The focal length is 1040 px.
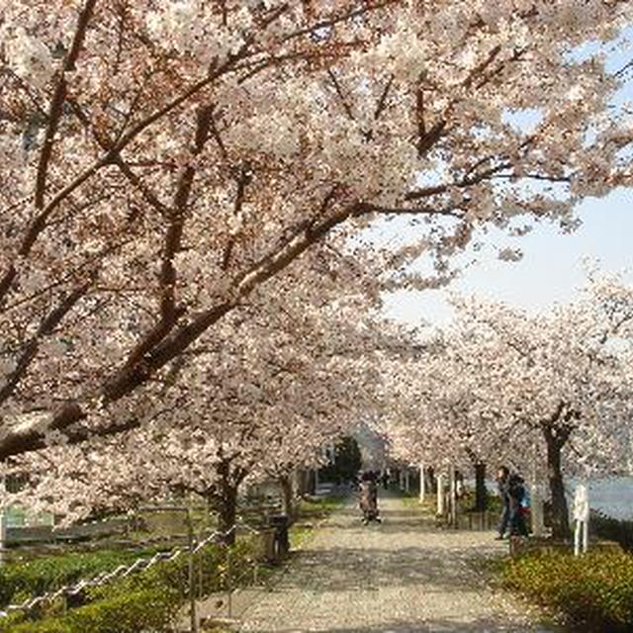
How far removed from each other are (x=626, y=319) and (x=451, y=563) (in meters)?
7.91

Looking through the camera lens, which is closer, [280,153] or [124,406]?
[280,153]

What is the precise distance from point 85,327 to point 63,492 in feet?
36.1

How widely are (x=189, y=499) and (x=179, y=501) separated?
13.8 feet

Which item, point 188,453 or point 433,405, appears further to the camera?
point 433,405

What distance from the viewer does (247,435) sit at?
20.2 m

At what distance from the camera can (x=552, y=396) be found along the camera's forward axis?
24625mm

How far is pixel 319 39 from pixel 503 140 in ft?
5.78

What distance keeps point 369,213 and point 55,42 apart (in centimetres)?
274

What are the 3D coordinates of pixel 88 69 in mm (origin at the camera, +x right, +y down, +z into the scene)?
(-1704, -1844, 7746)

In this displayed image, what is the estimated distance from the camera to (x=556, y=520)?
25094 millimetres

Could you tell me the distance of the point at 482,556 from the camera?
2441 centimetres

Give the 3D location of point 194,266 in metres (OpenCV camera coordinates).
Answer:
(-0.97, -0.40, 8.23)

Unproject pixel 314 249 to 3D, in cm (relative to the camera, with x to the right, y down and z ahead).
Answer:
(-2, -67, 1040)

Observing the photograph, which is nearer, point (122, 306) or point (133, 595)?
point (122, 306)

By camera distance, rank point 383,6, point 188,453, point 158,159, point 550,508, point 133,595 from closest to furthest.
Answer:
point 383,6 → point 158,159 → point 133,595 → point 188,453 → point 550,508

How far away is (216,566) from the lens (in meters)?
19.2

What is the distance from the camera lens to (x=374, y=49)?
6.76 meters

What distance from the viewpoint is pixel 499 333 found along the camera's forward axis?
91.1 ft

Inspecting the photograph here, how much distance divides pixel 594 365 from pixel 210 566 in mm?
11304

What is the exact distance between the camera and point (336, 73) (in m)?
8.36

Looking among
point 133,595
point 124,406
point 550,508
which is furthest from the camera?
point 550,508

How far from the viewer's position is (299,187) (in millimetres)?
8242
